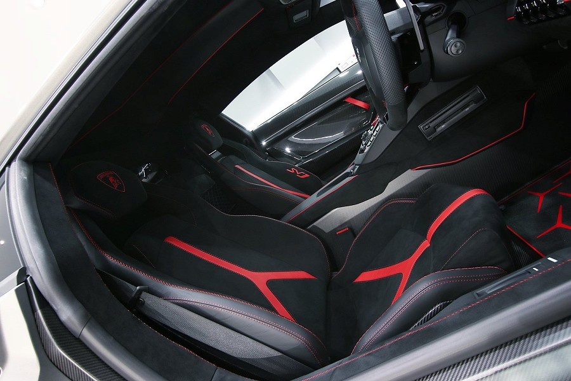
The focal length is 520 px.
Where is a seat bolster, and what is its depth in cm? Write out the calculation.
Position in the image: (207, 301)
Opposite edges: (79, 237), (327, 359)
Size in the image = √((327 - 79)² + (359 - 237)²) = 276 px
Real size ≈ 54.5 cm
Distance = focal length × real size / size in the image = 520 × 54.5 / 276 = 102.7 cm
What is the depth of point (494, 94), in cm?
122.7
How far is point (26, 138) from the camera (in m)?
0.93
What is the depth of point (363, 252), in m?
1.33
